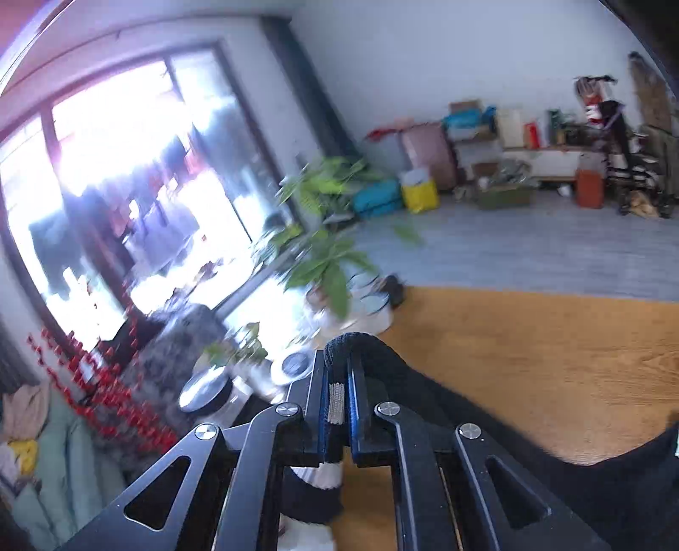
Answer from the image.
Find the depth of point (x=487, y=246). 134.5 centimeters
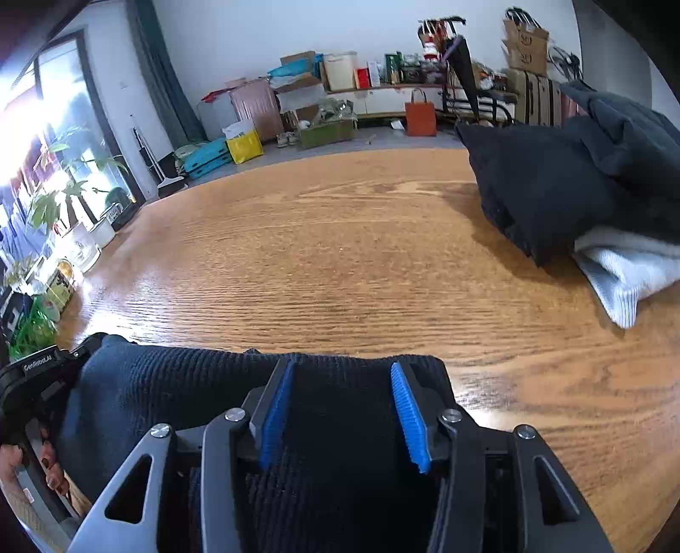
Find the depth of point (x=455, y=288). 16.5 centimeters
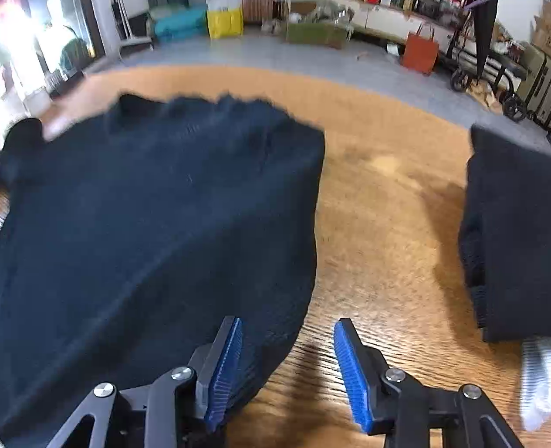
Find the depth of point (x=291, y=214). 17.3 centimeters
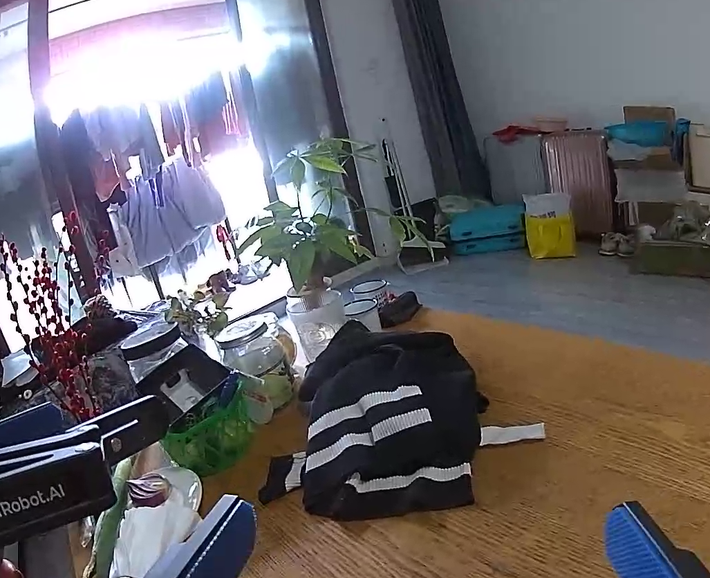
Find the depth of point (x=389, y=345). 54.2 centimeters
